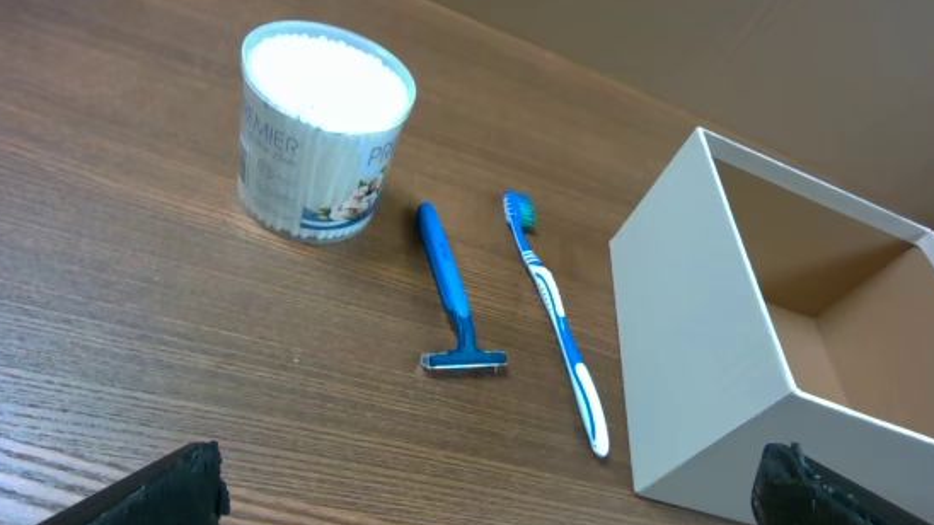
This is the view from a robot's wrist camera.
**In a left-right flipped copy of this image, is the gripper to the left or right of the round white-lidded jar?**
left

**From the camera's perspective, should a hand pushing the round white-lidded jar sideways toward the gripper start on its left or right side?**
left

